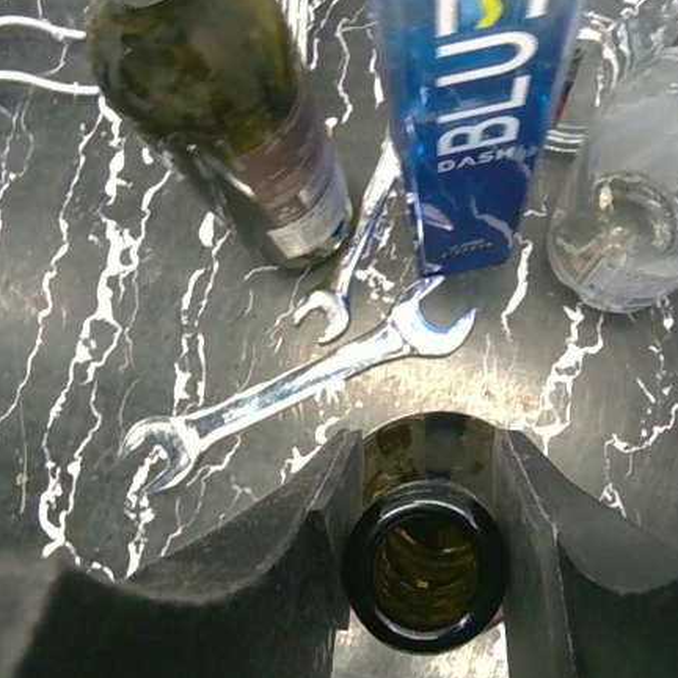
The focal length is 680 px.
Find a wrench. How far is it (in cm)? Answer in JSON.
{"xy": [407, 336], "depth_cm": 41.0}
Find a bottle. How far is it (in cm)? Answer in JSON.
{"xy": [195, 55], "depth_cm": 22.5}
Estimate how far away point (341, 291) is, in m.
0.419
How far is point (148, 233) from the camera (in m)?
0.428
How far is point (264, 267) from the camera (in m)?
0.424
